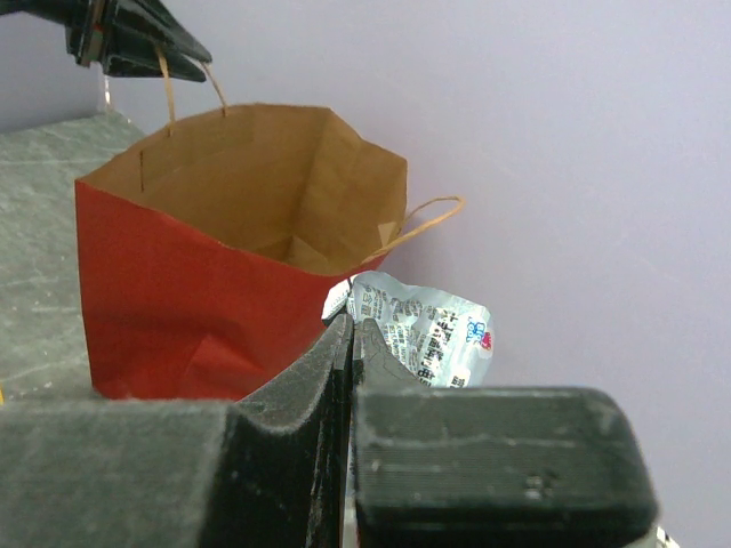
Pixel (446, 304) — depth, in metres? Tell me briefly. Approximately 0.170 m.
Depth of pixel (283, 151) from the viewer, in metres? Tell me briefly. Somewhere near 0.484 m.
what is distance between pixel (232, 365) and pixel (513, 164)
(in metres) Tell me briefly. Best guess: 0.368 m.
